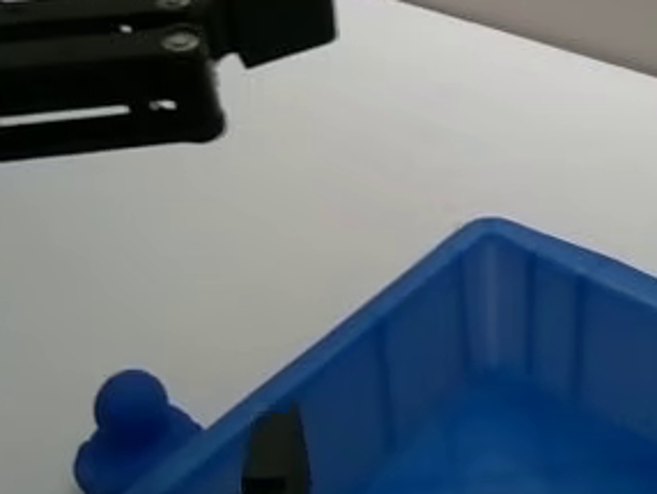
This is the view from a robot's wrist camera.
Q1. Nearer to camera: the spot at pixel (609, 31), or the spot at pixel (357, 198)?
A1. the spot at pixel (357, 198)

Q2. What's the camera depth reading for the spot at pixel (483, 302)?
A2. 37 centimetres

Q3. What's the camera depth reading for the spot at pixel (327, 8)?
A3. 15 centimetres

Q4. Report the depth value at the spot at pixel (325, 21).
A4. 16 centimetres

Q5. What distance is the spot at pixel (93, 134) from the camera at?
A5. 15 centimetres

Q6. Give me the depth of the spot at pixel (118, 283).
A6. 48 centimetres

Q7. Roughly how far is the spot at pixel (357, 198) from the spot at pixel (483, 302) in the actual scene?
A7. 16 centimetres

